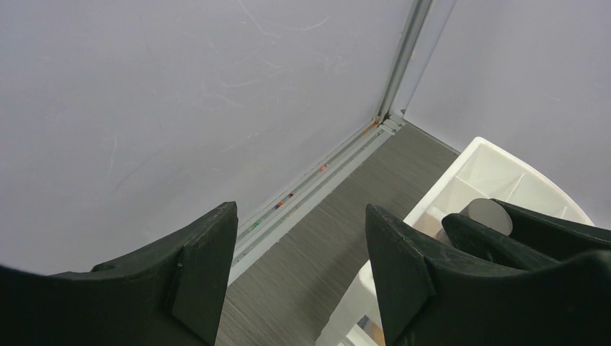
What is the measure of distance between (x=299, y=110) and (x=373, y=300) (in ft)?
1.132

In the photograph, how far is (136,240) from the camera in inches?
15.40

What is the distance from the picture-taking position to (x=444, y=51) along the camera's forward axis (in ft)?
2.090

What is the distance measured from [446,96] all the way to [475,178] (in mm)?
382

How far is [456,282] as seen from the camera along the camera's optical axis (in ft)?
0.204

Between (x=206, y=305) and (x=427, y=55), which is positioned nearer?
(x=206, y=305)

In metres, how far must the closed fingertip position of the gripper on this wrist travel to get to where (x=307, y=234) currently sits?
0.406

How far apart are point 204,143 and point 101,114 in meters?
0.130

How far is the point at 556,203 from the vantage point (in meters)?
0.319

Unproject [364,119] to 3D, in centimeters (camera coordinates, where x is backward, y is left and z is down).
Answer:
(-76.3, -14.4, -13.7)

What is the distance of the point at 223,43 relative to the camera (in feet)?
1.045

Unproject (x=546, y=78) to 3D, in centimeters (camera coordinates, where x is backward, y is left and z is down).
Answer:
(-54.5, -42.7, -17.1)

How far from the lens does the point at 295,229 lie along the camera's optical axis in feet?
1.802

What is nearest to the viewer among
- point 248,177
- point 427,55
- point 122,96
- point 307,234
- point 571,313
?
point 571,313

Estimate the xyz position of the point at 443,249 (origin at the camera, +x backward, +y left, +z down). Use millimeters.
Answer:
(-90, -40, 22)

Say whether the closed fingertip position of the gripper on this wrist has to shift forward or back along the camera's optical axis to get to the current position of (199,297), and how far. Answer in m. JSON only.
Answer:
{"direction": "back", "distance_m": 0.052}

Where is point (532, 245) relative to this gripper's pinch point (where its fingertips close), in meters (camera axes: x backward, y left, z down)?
(-0.046, -0.146, 0.027)

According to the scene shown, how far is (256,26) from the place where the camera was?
338mm

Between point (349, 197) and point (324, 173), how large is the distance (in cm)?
9.5

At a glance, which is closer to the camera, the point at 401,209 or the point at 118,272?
the point at 118,272

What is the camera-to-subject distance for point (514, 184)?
1.098ft

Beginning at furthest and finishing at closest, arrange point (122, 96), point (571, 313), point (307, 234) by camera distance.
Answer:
point (307, 234)
point (122, 96)
point (571, 313)

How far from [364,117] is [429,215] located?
0.509 metres

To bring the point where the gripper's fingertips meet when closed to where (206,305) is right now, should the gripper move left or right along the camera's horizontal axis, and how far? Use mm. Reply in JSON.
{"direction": "left", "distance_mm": 31}

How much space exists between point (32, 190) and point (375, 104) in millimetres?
669

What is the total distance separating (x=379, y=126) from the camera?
2.575 ft

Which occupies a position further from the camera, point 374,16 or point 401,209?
point 401,209
